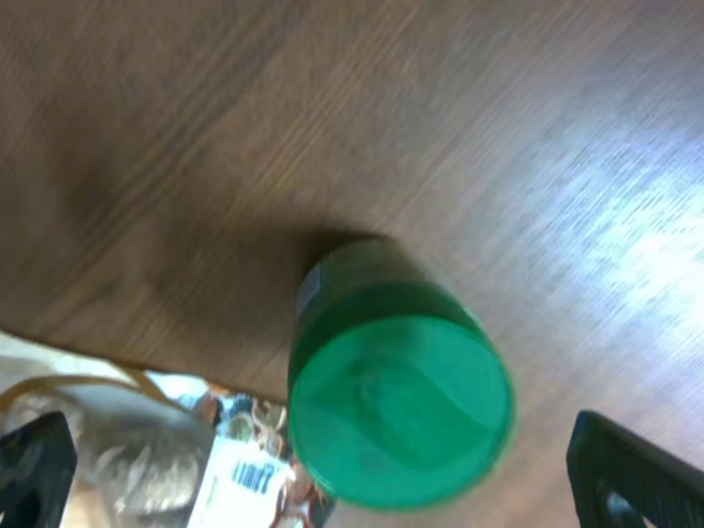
The green-lidded jar seen at column 402, row 387 and the spot seen at column 82, row 411: which is further from the camera? the spot seen at column 82, row 411
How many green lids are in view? Just one
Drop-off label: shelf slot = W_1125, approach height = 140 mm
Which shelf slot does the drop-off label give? The label gives shelf slot W_1125.
Estimate the true distance between the green-lidded jar seen at column 402, row 387 and the spot seen at column 82, row 411. Round it. 15 centimeters
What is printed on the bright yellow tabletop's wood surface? The tabletop is brown rather than yellow, and no print is visible on it, just wood grain.
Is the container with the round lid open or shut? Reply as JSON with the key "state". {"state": "shut"}
